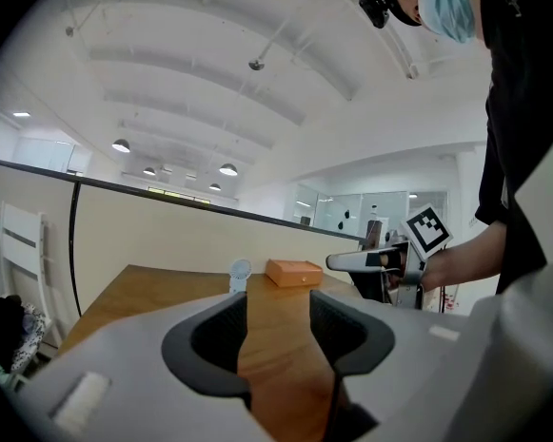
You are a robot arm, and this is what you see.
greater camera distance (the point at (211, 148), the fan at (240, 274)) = the point at (211, 148)
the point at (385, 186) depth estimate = 3.16m
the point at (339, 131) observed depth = 2.34m
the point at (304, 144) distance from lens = 3.21m
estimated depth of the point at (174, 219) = 0.49m
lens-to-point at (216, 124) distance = 3.53m
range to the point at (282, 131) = 3.81m
